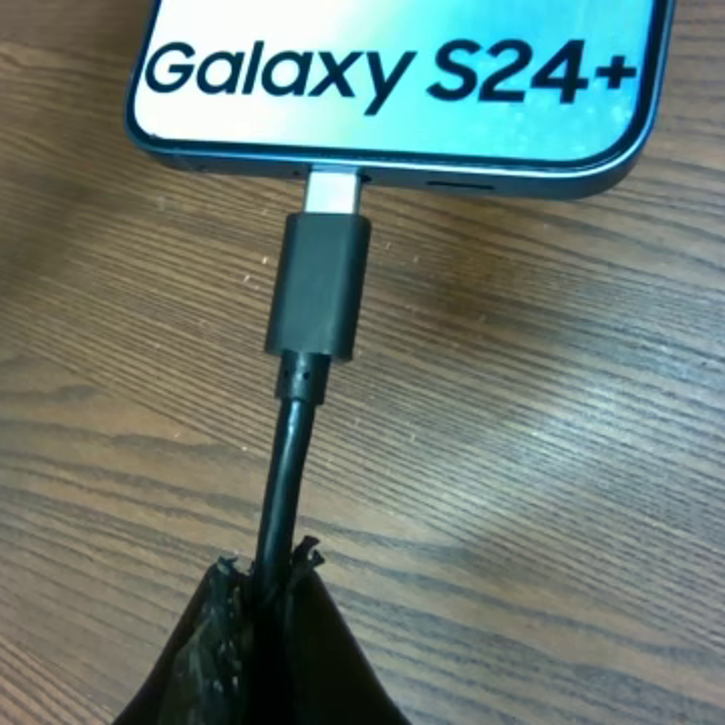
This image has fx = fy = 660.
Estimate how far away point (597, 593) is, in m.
0.212
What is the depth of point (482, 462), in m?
0.234
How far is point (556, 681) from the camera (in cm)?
21.1
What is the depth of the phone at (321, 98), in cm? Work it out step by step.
Real size: about 7.4 cm
Endpoints: (129, 98), (657, 98)
Apparent size = 657 - 129 = 528 px
Depth = focal length * real size / apparent size = 660 * 7.4 / 528 = 9.2 cm
